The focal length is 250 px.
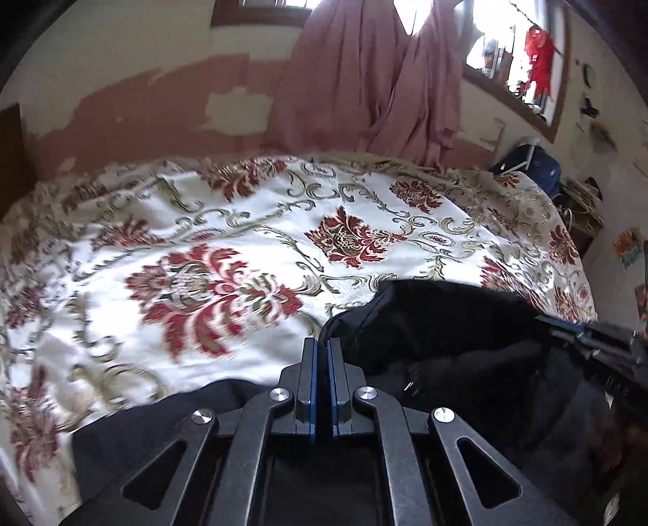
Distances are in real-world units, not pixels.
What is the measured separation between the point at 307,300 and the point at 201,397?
16.1cm

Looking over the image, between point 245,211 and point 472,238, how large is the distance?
47.9cm

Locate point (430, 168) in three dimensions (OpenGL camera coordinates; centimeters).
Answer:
(38.8, 39.5, -74.9)

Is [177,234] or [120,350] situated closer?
[120,350]

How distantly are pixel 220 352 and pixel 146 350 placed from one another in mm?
70

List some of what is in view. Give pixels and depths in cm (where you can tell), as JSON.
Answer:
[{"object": "pink curtain", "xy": [364, 81], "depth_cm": 57.3}, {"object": "bright window", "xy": [510, 48]}, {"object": "black garment", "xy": [445, 323]}, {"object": "bed", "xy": [243, 226]}]

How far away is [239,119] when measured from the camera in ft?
2.130

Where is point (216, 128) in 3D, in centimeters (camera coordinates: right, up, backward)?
(-33.9, 50.1, -65.0)

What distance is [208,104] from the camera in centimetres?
58.6

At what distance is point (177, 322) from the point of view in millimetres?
202

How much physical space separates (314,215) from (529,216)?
84.8 cm

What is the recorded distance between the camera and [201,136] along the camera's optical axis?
65.5 cm

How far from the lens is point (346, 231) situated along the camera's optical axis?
458mm

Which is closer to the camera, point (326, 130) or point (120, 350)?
point (120, 350)

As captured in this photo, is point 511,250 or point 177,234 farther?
point 511,250

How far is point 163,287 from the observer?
0.735ft

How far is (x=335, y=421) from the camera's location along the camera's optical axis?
2.61 inches

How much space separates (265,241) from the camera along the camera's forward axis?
1.115 feet
